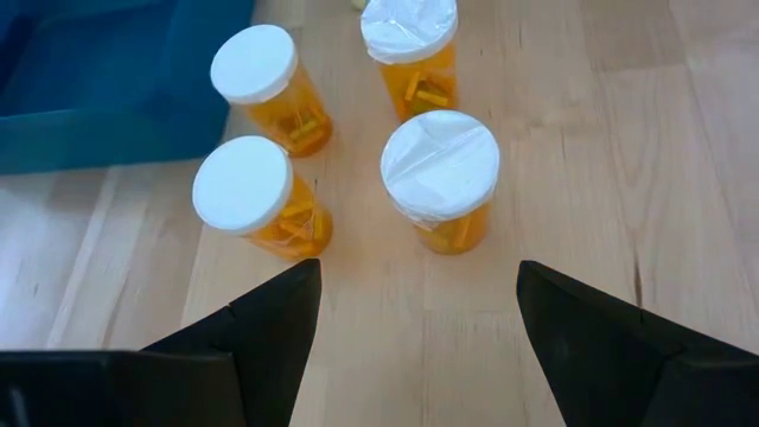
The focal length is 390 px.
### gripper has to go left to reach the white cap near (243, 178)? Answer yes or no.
yes

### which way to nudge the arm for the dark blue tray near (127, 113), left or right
left

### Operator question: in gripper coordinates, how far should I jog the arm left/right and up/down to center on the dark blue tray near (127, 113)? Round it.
left: 15 centimeters, then up: 4 centimeters

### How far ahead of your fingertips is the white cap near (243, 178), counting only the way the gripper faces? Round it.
about 6 centimeters

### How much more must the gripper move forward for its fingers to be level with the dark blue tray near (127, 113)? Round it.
about 12 centimeters

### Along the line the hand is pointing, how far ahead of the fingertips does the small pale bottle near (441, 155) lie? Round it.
about 5 centimeters

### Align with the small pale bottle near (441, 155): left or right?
right

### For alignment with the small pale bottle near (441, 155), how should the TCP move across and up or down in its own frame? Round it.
right: 1 centimeter, up: 3 centimeters

